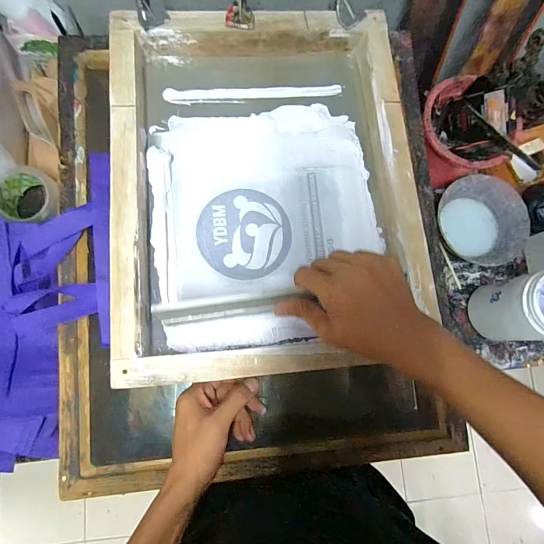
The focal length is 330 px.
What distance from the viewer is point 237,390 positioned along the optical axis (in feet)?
1.099

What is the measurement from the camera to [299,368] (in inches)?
13.88

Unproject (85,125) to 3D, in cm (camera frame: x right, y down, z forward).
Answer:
(-25.2, -19.4, 45.1)

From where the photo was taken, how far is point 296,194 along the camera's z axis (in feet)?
1.448

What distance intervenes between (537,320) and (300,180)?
0.380m

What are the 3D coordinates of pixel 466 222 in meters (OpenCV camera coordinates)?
(0.366, -0.090, 0.652)

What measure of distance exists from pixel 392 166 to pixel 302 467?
0.386m

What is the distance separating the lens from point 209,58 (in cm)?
47.6

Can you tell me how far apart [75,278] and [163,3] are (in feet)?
1.510

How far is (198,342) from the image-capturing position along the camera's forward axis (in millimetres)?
379

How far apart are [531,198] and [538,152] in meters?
0.095

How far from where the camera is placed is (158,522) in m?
0.295

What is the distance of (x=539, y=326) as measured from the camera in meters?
0.474

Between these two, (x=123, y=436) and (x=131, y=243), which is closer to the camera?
(x=131, y=243)

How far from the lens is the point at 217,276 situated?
40.5 centimetres

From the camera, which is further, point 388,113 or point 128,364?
point 388,113

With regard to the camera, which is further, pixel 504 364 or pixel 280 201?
pixel 504 364

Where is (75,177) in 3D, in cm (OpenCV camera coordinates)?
(-25.9, -12.2, 43.6)

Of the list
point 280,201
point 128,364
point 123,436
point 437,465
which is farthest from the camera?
point 437,465

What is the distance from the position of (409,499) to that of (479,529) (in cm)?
26.6

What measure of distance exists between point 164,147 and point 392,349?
1.182ft

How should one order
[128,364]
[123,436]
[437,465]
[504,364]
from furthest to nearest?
[437,465]
[504,364]
[123,436]
[128,364]

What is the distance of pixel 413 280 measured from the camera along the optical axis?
1.278 feet
